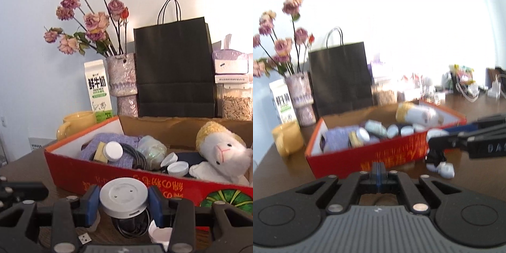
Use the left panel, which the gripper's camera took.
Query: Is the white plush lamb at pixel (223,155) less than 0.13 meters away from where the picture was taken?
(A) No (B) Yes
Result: (A) No
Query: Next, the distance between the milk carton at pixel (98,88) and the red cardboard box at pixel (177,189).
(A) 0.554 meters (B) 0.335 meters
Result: (A) 0.554 meters
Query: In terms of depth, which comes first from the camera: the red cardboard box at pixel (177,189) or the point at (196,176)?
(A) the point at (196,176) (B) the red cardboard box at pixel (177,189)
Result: (B) the red cardboard box at pixel (177,189)
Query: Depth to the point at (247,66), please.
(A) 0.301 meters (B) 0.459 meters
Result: (B) 0.459 meters
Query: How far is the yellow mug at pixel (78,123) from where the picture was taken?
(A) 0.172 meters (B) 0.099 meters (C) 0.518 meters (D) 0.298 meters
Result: (C) 0.518 meters
